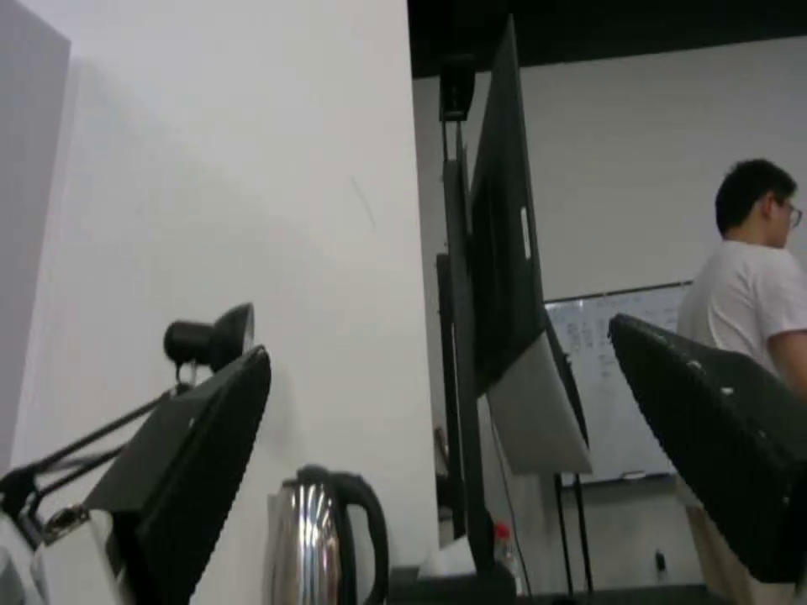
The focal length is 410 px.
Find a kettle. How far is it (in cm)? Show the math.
Pixel: (312, 572)
Opposite edges: (274, 535), (387, 535)
Size in the image = 387 - 274 = 113 px
Physical size ≈ 18.6 cm
Distance from the camera = focal length · physical size / size in the image = 410 · 18.6 / 113 = 67.5 cm
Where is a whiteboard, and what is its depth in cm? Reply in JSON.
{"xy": [626, 452], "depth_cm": 252.7}
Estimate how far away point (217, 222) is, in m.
0.882
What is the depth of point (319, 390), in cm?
83.2
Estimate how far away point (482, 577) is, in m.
0.702
